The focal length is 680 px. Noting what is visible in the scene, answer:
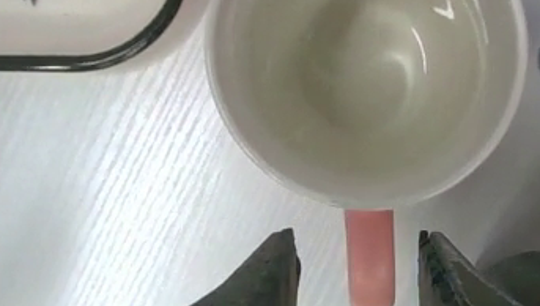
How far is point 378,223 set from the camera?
0.186 m

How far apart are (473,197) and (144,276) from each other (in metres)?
0.138

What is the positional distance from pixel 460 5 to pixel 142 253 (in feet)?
0.546

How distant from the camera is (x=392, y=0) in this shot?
0.680 ft

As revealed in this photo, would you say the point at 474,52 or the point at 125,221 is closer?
the point at 474,52

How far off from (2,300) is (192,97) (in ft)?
0.377

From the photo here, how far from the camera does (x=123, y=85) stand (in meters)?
0.282

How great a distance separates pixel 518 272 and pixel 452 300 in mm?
151

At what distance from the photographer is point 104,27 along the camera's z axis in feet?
0.914

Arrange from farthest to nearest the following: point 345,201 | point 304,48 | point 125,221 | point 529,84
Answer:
point 125,221, point 529,84, point 304,48, point 345,201

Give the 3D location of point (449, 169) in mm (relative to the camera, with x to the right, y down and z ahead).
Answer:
(47, 4, 172)

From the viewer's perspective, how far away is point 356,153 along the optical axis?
0.629ft

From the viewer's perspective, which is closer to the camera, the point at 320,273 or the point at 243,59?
the point at 243,59

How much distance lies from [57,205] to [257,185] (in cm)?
8.1

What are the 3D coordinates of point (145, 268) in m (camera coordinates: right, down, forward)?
(-0.049, 0.047, 0.286)

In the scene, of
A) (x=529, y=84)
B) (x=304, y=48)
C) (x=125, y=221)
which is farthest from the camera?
(x=125, y=221)

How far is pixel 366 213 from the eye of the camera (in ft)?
0.607

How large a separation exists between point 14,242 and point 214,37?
161mm

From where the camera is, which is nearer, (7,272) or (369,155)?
(369,155)

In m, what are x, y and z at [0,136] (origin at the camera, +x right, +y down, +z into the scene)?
(-0.106, -0.006, 0.289)

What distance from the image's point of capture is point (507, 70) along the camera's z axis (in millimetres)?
170

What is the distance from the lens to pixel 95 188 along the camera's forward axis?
0.286 meters

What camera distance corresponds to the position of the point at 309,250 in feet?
0.908
